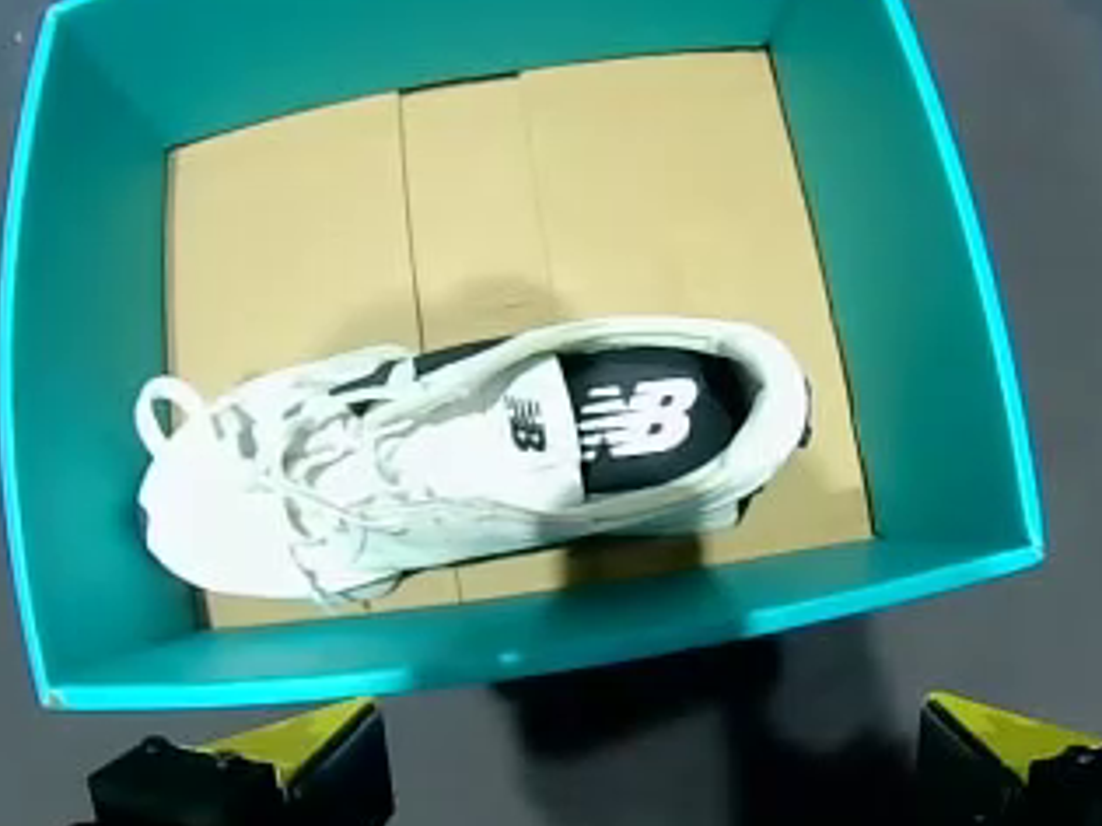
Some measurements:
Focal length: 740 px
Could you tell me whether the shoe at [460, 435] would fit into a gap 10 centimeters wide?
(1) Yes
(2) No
1
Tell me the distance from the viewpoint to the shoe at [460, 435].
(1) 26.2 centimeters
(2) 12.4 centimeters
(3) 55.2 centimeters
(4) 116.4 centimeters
1
